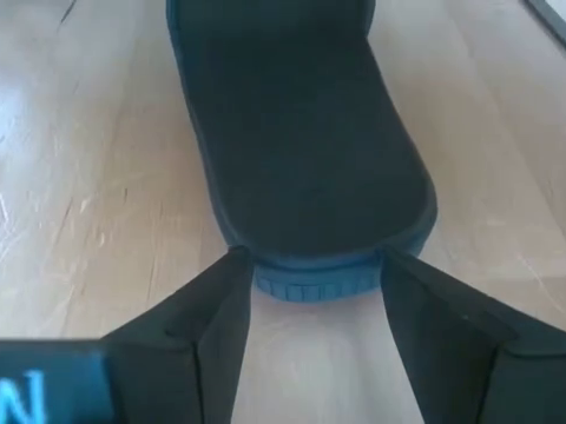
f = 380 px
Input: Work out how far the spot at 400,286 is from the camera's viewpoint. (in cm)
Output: roughly 9.2 cm
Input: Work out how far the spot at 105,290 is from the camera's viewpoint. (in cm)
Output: roughly 14.6 cm
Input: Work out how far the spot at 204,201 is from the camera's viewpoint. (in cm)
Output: roughly 16.7 cm
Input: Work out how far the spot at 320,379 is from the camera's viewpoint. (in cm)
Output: roughly 12.7 cm
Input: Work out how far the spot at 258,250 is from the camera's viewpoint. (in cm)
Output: roughly 12.3 cm
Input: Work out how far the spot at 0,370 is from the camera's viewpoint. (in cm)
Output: roughly 3.4 cm
